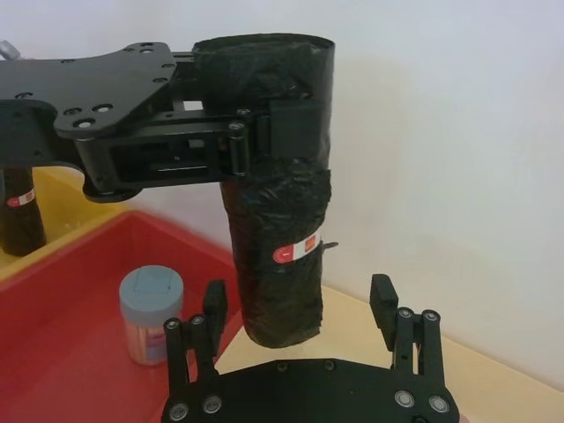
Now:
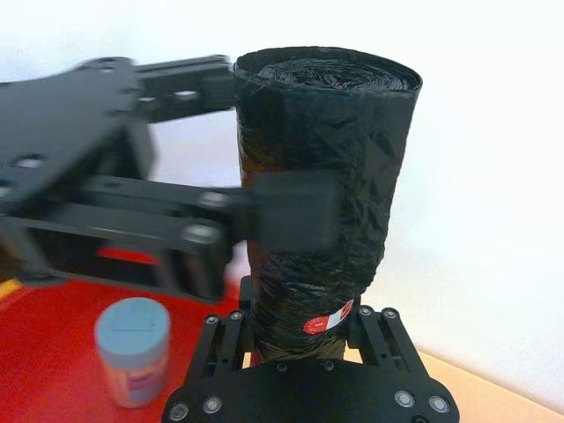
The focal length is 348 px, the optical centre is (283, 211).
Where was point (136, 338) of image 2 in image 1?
[154, 298]
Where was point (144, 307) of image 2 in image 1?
[161, 273]
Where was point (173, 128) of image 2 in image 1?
hidden
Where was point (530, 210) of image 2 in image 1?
[508, 190]
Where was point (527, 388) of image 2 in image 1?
[507, 358]
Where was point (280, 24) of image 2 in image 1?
[290, 21]
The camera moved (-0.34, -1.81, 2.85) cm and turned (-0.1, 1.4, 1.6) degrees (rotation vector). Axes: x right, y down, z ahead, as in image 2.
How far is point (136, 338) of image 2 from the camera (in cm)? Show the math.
In image 1: (154, 298)
Lens distortion: small
Corrected for the turn = (154, 298) rotated by (0.1, -1.4, -1.6) degrees = (147, 302)
Parallax in y = 302 − 338 = -36 px
Pixels from centre = 302 − 211 = 91 px
Depth = (focal length × move down − pixels from centre × move ahead) / parallax = (348 × (-1.81) − 91 × 2.85) / (-36) = (-629.88 − 259.35) / (-36) = -889.23 / (-36) = 24.7 cm
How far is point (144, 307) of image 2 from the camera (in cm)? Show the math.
In image 1: (161, 273)
Lens distortion: small
Corrected for the turn = (161, 273) rotated by (0.1, -1.4, -1.6) degrees = (153, 276)
Parallax in y = 276 − 307 = -31 px
Pixels from centre = 276 − 211 = 65 px
Depth = (focal length × move down − pixels from centre × move ahead) / parallax = (348 × (-1.81) − 65 × 2.85) / (-31) = (-629.88 − 185.25) / (-31) = -815.13 / (-31) = 26.3 cm
